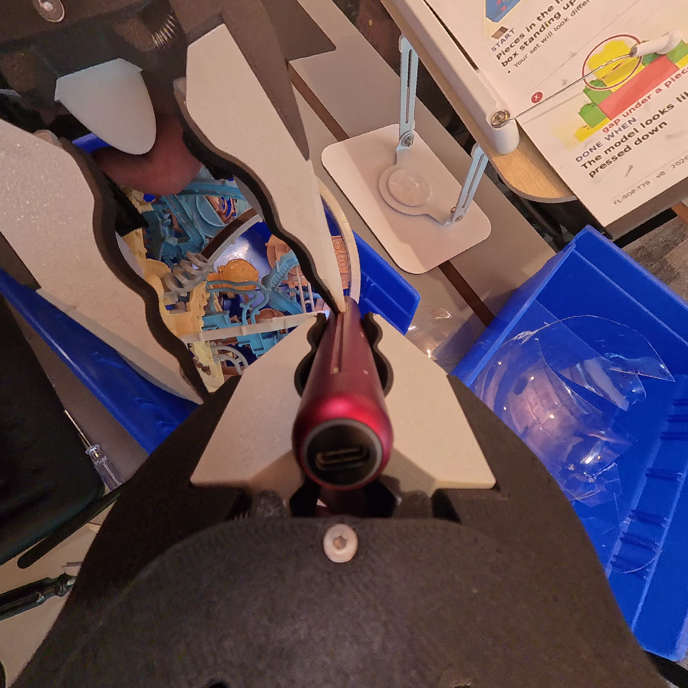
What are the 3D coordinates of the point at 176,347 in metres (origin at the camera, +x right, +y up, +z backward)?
(-0.063, -0.001, -0.109)

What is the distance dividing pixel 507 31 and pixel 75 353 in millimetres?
368

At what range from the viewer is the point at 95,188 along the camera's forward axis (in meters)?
0.083

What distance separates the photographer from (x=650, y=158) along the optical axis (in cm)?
17.9

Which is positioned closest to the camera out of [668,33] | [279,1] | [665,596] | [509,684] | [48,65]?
[509,684]

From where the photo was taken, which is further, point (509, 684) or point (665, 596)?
point (665, 596)

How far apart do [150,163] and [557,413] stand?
36.3 centimetres

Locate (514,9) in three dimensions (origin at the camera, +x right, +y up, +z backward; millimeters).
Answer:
(120, 235, -203)

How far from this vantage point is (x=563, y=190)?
0.206 m

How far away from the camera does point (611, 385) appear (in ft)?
1.023

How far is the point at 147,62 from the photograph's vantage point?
0.083 meters

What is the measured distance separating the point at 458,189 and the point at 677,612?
18.54 inches

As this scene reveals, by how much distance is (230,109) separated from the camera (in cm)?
9.1

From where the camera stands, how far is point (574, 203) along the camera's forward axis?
1.114 metres

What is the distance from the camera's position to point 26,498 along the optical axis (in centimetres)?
22.1

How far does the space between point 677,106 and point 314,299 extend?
0.252m

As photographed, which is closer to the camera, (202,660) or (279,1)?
(202,660)
